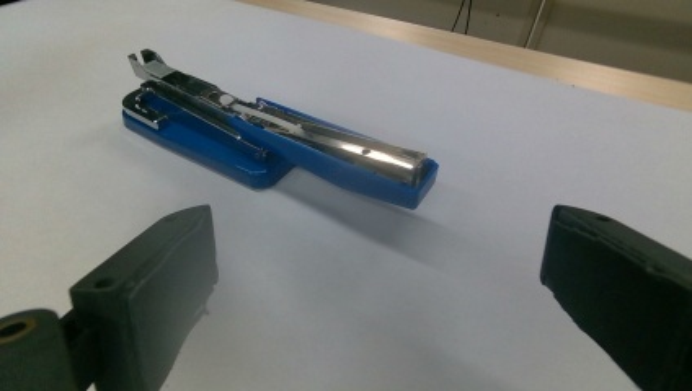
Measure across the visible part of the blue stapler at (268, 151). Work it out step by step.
Actual size ≈ 4.8 cm
Endpoints: (255, 188), (285, 108)
Size in pixels = √((285 - 255)² + (188 - 108)²) = 85 px
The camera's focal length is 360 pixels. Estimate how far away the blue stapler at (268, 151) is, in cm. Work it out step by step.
Depth = focal length · actual size / size in pixels = 360 · 4.8 / 85 = 20.3 cm
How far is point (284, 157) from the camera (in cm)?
18.7
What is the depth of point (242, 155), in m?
0.203
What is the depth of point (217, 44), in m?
0.333
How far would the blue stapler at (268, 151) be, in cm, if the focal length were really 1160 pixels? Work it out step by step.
Depth = focal length · actual size / size in pixels = 1160 · 4.8 / 85 = 65.5 cm
